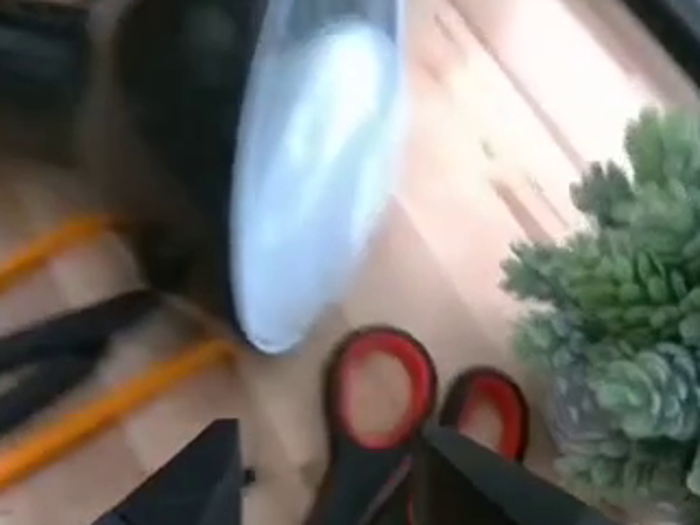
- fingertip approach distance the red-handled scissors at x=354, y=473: 9.2 centimetres.
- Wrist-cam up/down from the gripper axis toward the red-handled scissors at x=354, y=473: Down.
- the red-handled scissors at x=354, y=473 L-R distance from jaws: 1.5 centimetres right.
